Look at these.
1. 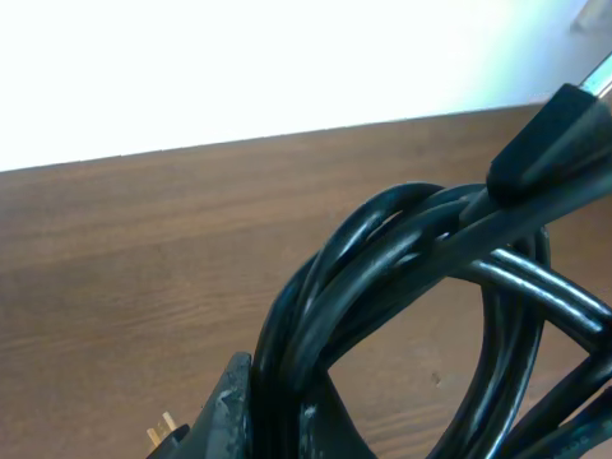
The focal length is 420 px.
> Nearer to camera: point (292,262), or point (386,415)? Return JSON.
{"estimate": "point (386,415)"}
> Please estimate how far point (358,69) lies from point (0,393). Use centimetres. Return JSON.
{"estimate_cm": 52.9}
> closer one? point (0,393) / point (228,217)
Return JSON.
{"estimate": "point (0,393)"}
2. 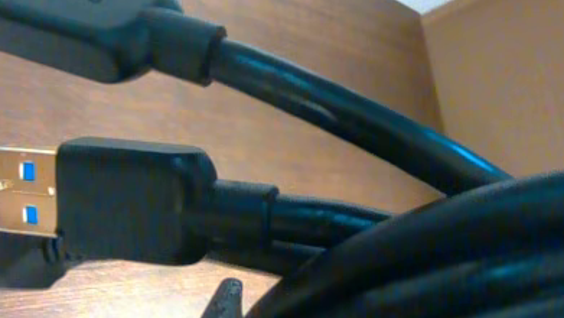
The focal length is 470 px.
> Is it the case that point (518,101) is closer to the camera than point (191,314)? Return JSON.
{"estimate": false}
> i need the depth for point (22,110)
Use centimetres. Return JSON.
{"estimate_cm": 35.8}
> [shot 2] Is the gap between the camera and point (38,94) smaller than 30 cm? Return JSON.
{"estimate": false}
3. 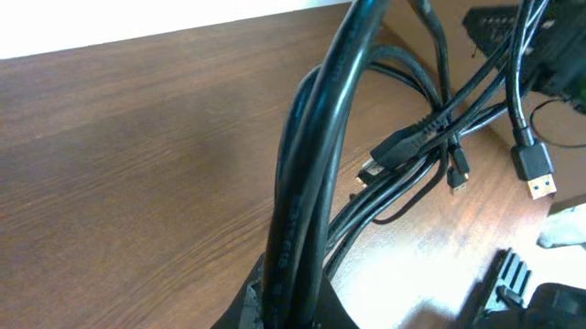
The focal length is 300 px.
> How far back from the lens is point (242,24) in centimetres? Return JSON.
{"estimate_cm": 67.3}
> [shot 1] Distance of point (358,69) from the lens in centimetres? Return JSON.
{"estimate_cm": 54.7}
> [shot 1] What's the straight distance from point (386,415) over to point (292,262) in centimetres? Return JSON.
{"estimate_cm": 18.3}
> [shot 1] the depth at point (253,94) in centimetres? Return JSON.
{"estimate_cm": 52.5}
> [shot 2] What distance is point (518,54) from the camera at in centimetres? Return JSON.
{"estimate_cm": 80.5}
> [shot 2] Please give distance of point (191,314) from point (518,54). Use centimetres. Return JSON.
{"estimate_cm": 69.9}
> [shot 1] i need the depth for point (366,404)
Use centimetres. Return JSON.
{"estimate_cm": 38.9}
